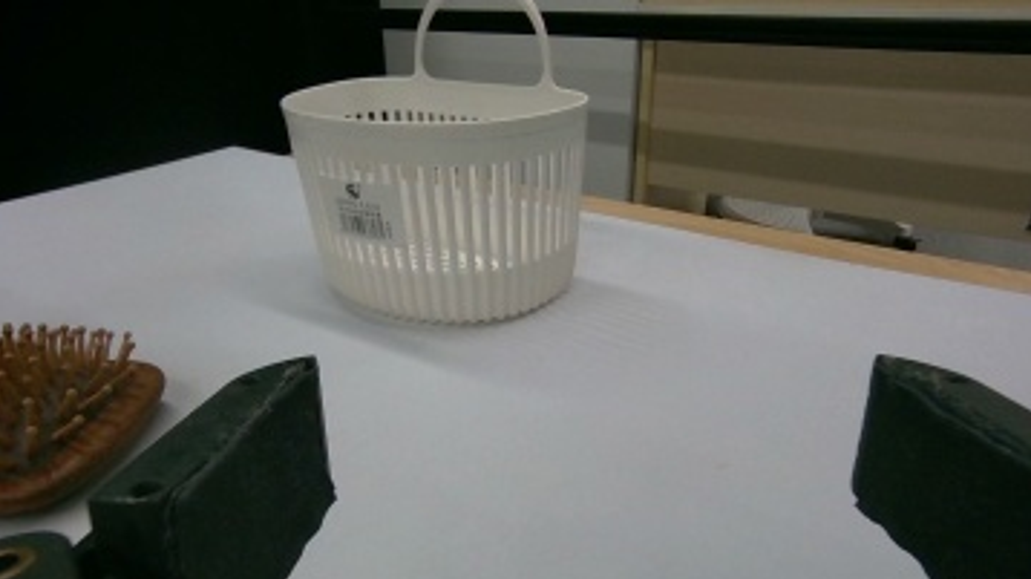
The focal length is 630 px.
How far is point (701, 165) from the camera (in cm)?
145.2
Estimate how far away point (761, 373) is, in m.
0.280
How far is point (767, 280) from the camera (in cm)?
36.3
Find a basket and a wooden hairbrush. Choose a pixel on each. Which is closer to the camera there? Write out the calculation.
Basket: pixel (439, 159), depth ≈ 27.1 cm
Wooden hairbrush: pixel (41, 398), depth ≈ 21.8 cm
Compare the depths: 21.8 < 27.1
Closer: wooden hairbrush
